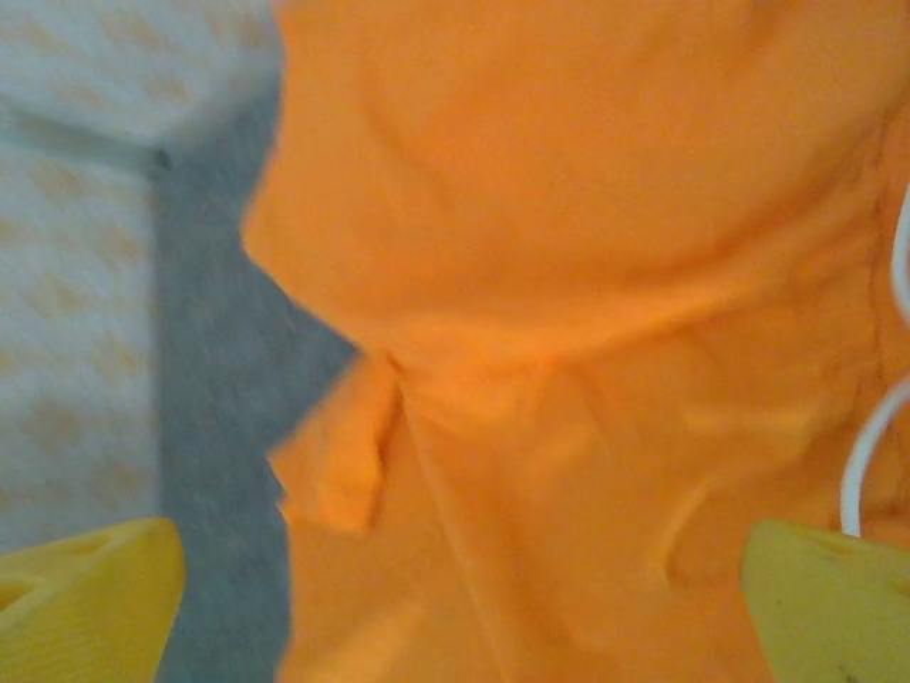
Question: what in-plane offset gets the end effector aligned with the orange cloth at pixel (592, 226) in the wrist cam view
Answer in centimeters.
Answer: 6.4 cm right / 0.1 cm up

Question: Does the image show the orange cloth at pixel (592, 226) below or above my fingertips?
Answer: above

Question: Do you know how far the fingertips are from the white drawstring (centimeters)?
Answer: 16.8 cm

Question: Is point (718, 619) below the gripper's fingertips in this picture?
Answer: yes

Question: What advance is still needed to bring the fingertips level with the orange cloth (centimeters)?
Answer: 20.2 cm

